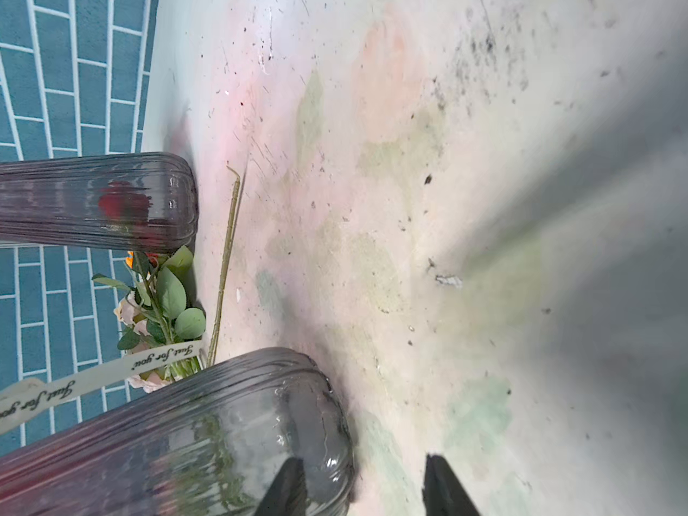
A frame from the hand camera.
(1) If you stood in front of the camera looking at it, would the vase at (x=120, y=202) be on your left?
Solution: No
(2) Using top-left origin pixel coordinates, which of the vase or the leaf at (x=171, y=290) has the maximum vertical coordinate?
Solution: The leaf
